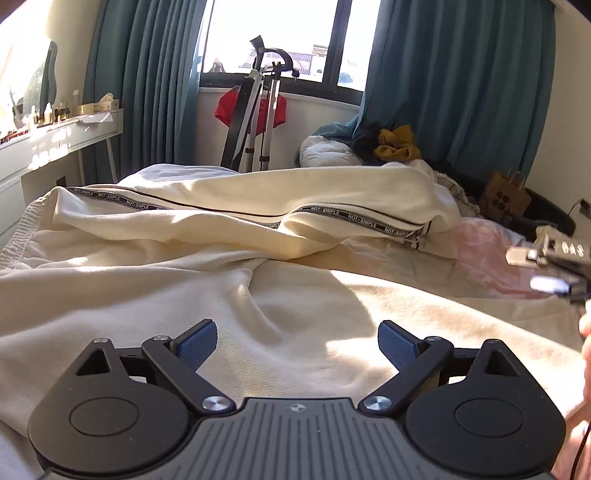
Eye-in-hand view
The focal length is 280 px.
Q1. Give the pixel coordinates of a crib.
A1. no crib in this image

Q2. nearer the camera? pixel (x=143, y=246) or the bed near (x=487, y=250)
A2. pixel (x=143, y=246)

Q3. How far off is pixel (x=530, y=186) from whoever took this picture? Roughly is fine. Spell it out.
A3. one hundred forty-six centimetres

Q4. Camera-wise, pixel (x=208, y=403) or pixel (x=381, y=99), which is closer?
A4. pixel (x=208, y=403)

